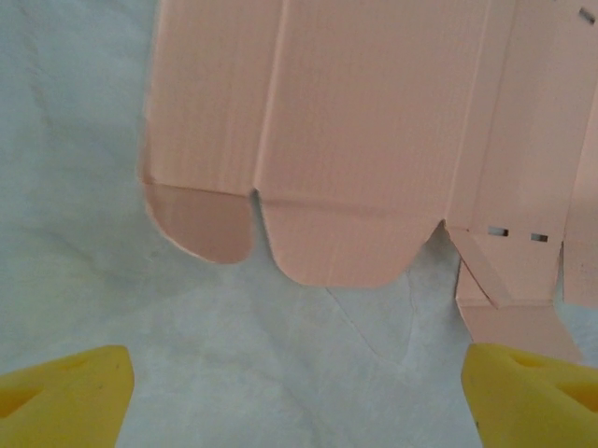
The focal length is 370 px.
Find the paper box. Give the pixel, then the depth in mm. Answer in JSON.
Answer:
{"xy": [355, 140], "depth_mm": 163}

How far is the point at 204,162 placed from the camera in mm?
133

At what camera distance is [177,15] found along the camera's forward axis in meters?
0.121

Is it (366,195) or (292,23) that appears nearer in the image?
(292,23)

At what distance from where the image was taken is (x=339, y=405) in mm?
186

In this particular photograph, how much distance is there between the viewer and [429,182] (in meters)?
0.184

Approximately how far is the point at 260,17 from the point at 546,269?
0.259 metres

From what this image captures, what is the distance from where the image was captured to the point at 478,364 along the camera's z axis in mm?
86

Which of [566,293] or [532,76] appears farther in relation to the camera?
[566,293]

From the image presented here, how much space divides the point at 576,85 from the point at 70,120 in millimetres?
299

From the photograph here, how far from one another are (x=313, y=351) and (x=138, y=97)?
5.08 inches

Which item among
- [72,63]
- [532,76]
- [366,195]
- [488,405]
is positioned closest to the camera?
[488,405]

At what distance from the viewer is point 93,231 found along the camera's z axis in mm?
119

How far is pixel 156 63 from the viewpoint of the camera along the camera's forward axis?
12.0 cm

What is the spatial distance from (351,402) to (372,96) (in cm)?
15.3

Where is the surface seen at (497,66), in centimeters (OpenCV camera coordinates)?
(11.4, -8.9, 20.3)

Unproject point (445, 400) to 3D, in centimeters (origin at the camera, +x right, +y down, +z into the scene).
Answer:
(9.6, 11.2, 23.1)

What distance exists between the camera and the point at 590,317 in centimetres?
31.7
